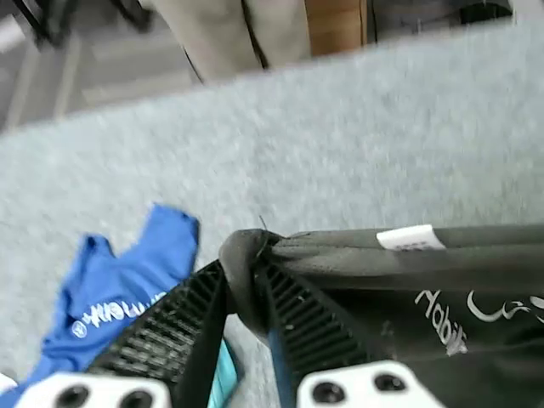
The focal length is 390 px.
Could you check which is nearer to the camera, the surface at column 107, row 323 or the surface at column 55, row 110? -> The surface at column 107, row 323.
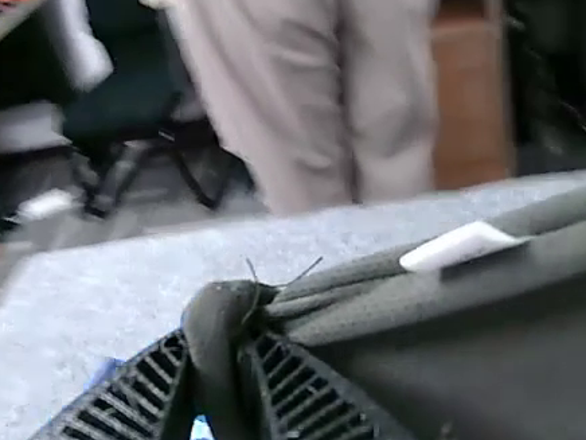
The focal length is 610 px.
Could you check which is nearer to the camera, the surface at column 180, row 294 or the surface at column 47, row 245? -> The surface at column 180, row 294.
